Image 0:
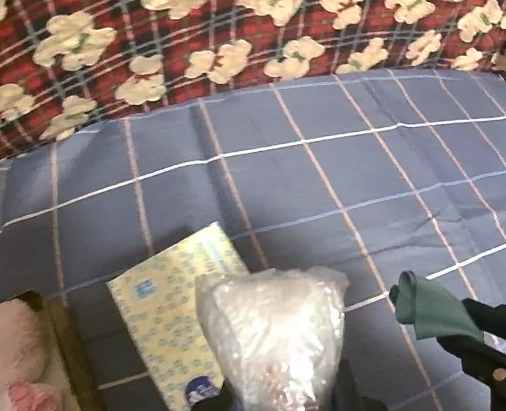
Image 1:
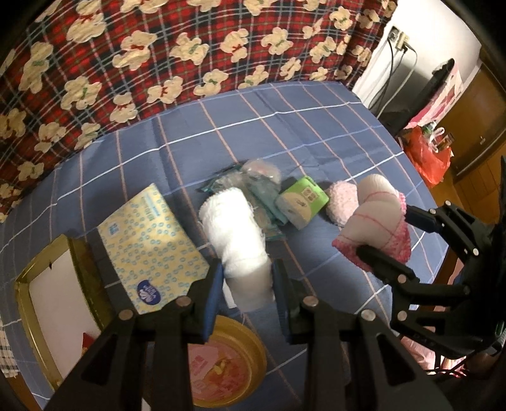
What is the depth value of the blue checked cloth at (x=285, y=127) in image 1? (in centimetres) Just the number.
33.8
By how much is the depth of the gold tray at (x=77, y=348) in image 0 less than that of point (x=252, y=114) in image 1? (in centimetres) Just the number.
9.9
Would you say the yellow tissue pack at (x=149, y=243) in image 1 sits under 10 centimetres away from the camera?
no
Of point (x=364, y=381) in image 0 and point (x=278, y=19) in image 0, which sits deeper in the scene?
point (x=278, y=19) in image 0
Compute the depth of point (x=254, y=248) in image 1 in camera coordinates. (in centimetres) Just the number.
11.8
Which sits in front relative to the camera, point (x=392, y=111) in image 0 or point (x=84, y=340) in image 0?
point (x=84, y=340) in image 0
